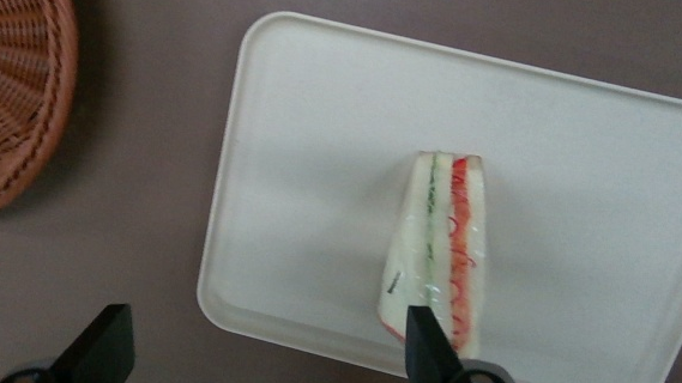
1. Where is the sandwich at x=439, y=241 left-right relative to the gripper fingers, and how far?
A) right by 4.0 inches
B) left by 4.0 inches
A
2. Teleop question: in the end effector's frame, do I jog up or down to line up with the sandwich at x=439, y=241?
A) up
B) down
B
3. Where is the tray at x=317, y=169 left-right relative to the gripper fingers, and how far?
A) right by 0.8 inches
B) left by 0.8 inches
A
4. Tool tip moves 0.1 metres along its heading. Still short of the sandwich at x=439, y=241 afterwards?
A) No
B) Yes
B
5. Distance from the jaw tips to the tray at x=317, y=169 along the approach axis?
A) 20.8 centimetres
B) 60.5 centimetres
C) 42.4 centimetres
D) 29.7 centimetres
A
